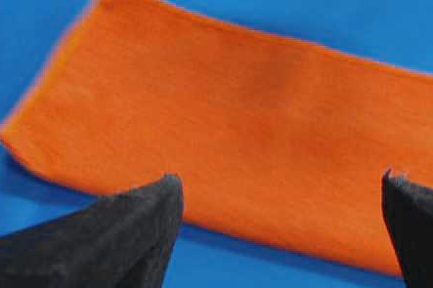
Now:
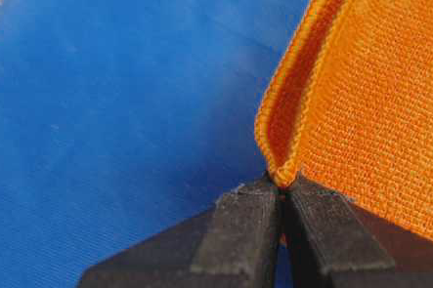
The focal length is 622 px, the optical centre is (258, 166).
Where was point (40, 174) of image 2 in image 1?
out of view
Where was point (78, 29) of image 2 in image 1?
out of view
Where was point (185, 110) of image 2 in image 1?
out of view
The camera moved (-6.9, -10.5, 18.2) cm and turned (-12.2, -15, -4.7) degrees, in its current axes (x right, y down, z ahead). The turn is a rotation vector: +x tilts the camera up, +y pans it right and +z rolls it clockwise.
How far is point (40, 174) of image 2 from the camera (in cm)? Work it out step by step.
Same point in image 1: out of view, so can't triangulate
Depth: about 18.6 cm
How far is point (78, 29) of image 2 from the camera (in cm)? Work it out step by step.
Same point in image 1: out of view, so can't triangulate
Depth: about 20.1 cm
